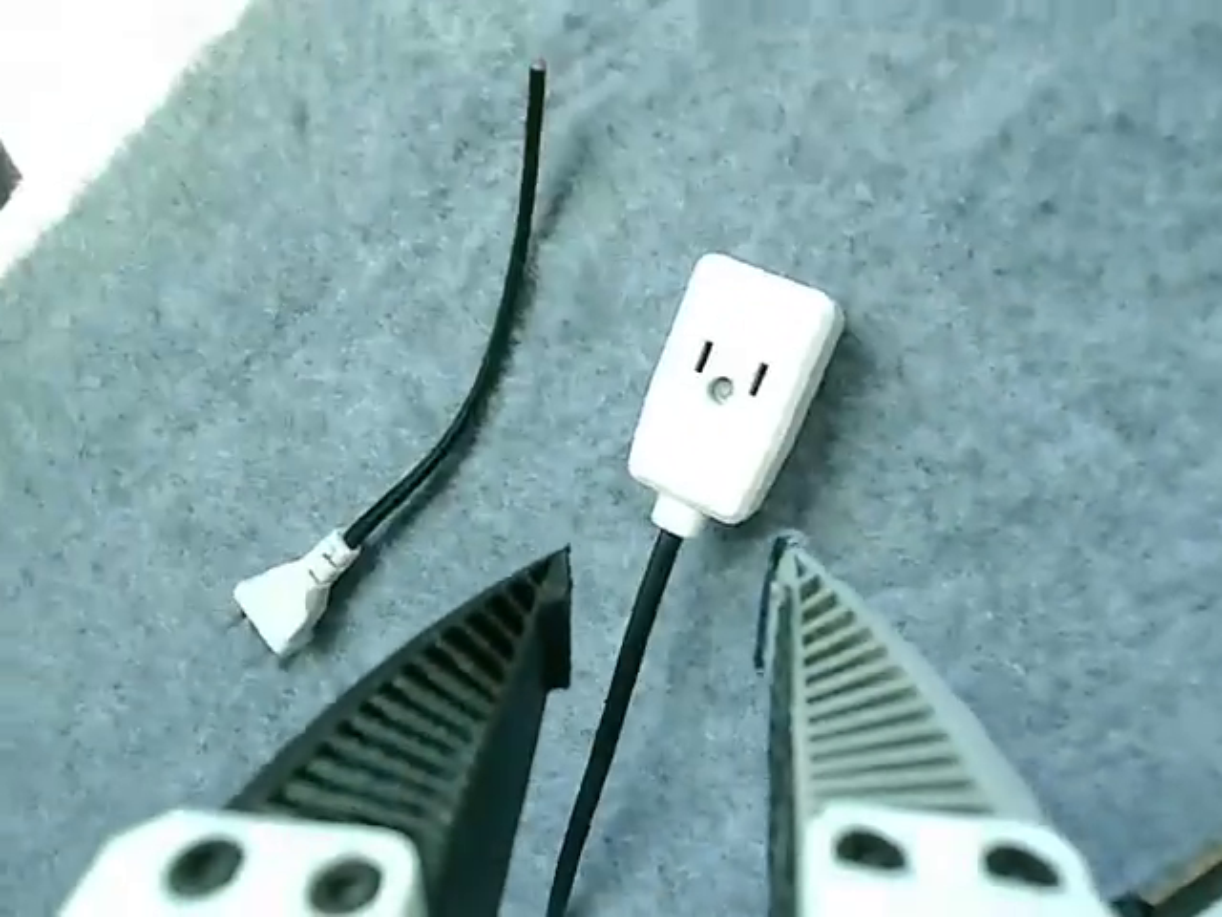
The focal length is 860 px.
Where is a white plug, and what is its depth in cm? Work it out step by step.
Pixel: (753, 339)
Opposite edges: (678, 533), (777, 276)
Size in pixels = sqrt((777 - 678)**2 + (533 - 276)**2) = 275 px
Actual size ~ 5.7 cm
Distance = focal length * actual size / size in pixels = 860 * 5.7 / 275 = 17.8 cm
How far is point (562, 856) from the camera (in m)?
0.221
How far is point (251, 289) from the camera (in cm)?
23.6
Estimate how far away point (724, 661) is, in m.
0.208
